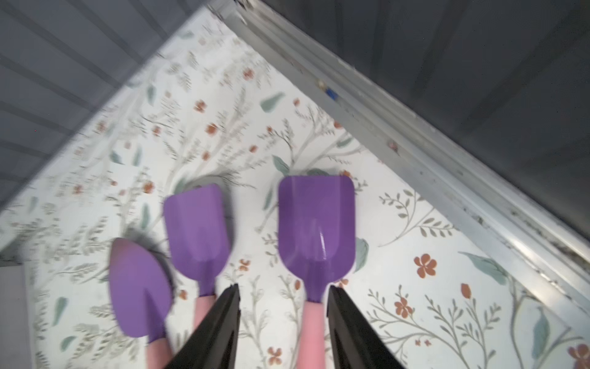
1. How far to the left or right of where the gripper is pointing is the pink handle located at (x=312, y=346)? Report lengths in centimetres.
Should be 2 cm to the right.
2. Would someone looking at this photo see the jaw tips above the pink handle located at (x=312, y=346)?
Yes.
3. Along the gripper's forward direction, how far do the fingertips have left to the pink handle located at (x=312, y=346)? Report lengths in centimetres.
Still 3 cm.
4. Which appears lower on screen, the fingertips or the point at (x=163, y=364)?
The point at (x=163, y=364) is lower in the photo.
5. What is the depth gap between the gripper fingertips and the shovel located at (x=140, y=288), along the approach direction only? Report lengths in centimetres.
That'd be 9 cm.
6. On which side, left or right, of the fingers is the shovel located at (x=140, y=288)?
left
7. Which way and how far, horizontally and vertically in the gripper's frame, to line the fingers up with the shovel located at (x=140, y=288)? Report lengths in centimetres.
Move 16 cm to the left and 11 cm down.
